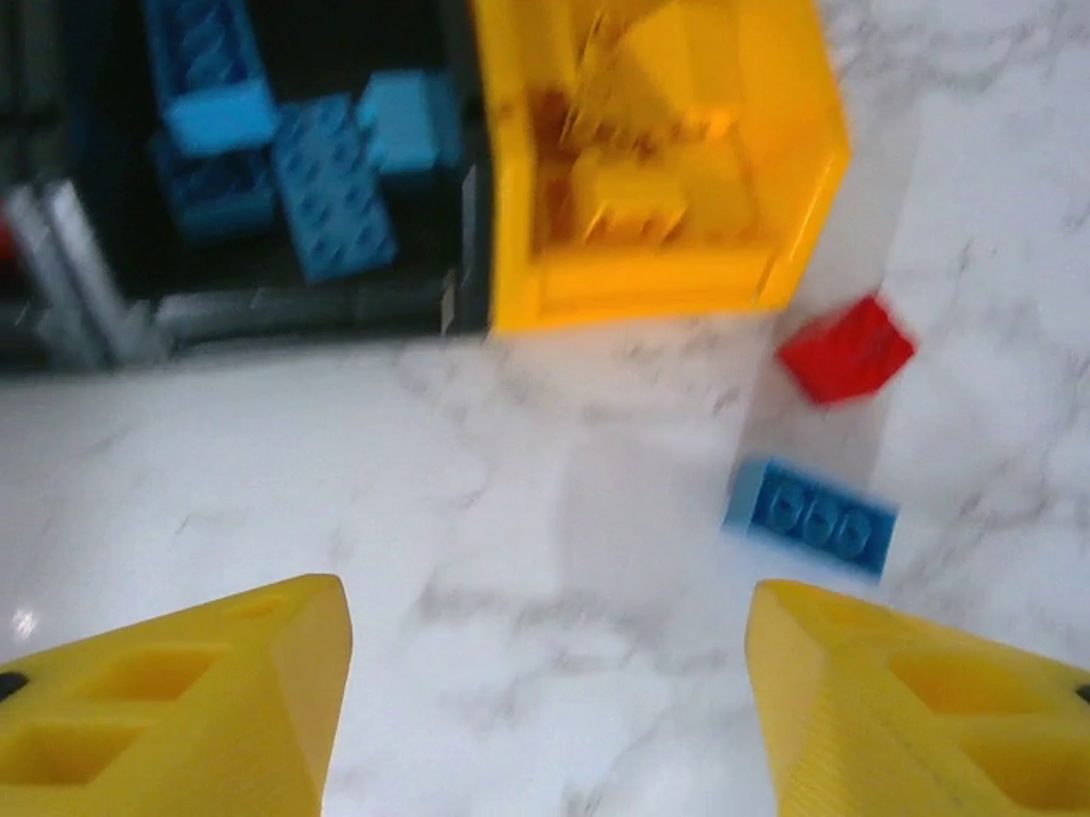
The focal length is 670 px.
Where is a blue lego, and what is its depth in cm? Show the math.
Pixel: (785, 502)
Opposite edges: (735, 486), (889, 540)
Size in pixels = sqrt((889 - 735)^2 + (540 - 486)^2) = 163 px
Physical size ≈ 6.6 cm
Depth = focal length * physical size / size in pixels = 670 * 6.6 / 163 = 27.1 cm
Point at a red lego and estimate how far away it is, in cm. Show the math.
Pixel: (845, 353)
Opposite edges: (801, 389), (891, 319)
Size in pixels = sqrt((891 - 801)^2 + (389 - 319)^2) = 114 px
Physical size ≈ 4.5 cm
Depth = focal length * physical size / size in pixels = 670 * 4.5 / 114 = 26.4 cm
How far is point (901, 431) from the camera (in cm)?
30.3
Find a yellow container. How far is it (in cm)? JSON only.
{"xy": [699, 102], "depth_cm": 23.9}
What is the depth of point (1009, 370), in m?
0.32
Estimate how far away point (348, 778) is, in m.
0.24
